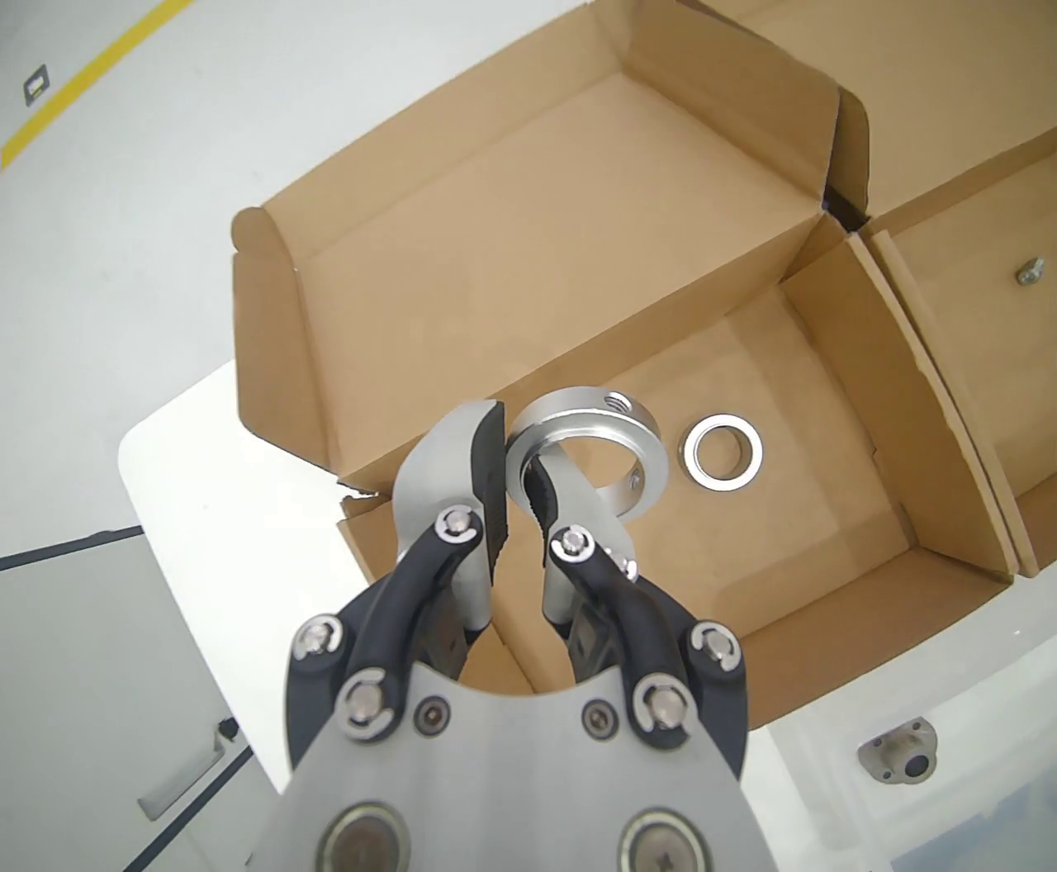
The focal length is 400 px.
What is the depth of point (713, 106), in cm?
22.9
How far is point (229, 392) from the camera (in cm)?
31.3
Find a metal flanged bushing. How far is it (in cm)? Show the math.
Location: (750, 443)
Opposite edges: (690, 476), (755, 429)
Size in the image = sqrt((755 - 690)^2 + (476 - 429)^2) = 80 px
Real size: about 5.1 cm
Depth = focal length * real size / size in the image = 400 * 5.1 / 80 = 25.5 cm
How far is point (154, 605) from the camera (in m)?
0.524
